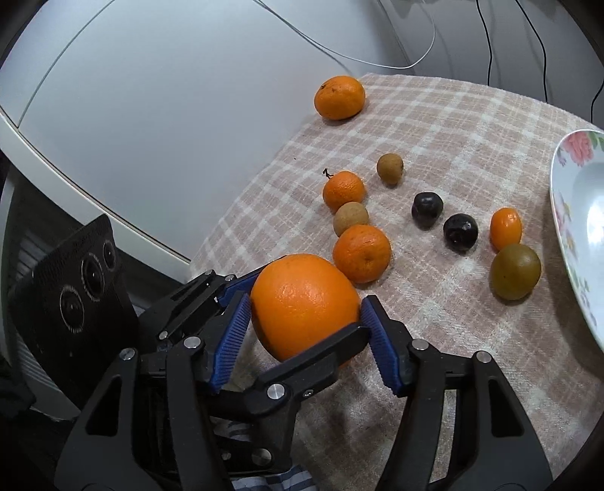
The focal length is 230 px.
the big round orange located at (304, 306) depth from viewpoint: 105 mm
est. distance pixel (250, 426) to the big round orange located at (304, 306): 60 mm
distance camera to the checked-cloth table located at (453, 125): 177 mm
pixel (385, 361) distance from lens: 76 mm
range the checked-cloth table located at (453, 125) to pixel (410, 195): 99 mm
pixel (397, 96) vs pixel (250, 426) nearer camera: pixel (250, 426)
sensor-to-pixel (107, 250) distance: 95 mm
